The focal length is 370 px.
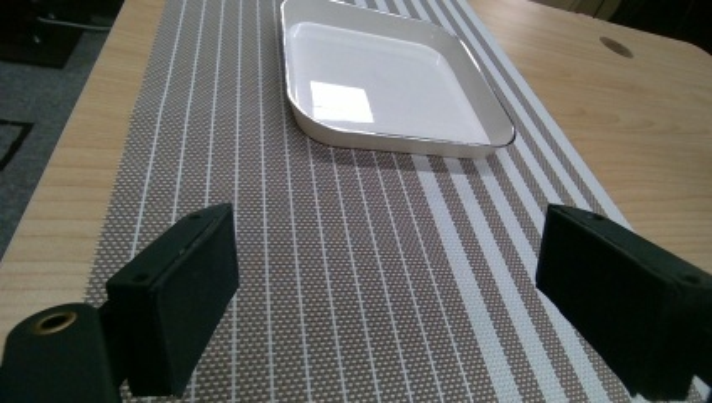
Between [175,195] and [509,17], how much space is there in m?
0.436

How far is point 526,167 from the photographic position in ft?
0.825

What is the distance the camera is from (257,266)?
15.3 centimetres

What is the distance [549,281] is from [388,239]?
0.095m

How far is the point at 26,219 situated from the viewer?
13.9 centimetres

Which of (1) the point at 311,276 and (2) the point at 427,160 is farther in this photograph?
(2) the point at 427,160

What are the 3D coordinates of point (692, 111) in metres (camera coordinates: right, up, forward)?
(0.384, 0.103, 0.413)

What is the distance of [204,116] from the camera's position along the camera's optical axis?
195 millimetres

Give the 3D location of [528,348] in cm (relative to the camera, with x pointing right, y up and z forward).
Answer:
(7.8, -6.7, 16.5)

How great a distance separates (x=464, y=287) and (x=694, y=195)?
257 millimetres

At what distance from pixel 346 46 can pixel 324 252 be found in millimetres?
185

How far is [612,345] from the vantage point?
7.4 centimetres

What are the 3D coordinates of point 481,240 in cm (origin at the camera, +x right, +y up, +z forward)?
(6.8, -2.1, 19.7)

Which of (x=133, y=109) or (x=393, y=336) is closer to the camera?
(x=393, y=336)

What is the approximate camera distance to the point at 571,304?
3.33 inches

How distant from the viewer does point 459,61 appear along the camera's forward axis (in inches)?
11.68

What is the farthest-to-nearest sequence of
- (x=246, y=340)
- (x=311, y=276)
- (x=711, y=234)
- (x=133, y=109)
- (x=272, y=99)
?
(x=711, y=234) → (x=272, y=99) → (x=133, y=109) → (x=311, y=276) → (x=246, y=340)

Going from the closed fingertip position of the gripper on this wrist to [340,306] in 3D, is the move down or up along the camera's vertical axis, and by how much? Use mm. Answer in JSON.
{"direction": "down", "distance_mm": 36}

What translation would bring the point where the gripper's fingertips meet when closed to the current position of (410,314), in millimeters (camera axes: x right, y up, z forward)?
(14, -42, 45)

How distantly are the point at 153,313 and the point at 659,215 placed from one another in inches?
12.80

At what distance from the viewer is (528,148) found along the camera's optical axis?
266 mm

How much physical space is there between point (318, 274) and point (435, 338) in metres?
0.057

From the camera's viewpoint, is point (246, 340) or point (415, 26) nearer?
point (246, 340)

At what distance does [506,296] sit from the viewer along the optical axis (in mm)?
179

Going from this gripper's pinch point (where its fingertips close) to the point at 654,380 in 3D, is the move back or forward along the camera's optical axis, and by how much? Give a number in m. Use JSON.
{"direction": "back", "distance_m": 0.047}

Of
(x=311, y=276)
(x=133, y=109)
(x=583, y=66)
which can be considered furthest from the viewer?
(x=583, y=66)

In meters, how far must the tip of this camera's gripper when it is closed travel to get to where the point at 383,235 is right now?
0.068
